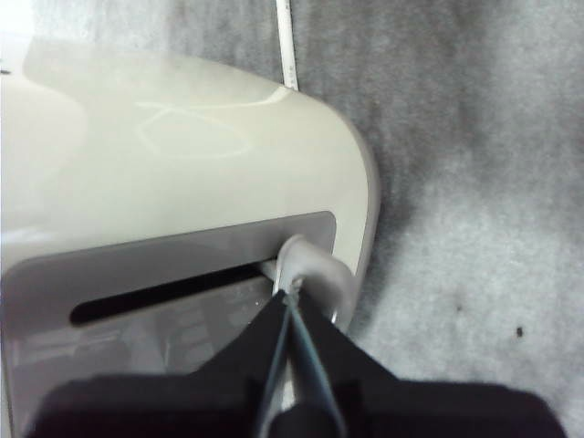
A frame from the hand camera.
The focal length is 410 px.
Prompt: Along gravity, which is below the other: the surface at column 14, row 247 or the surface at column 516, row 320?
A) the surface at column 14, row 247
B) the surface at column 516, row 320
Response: B) the surface at column 516, row 320

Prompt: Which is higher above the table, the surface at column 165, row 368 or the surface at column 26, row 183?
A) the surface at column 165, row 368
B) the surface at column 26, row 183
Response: B) the surface at column 26, row 183

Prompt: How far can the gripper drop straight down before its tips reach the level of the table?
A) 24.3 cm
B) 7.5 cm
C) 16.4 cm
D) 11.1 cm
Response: B) 7.5 cm

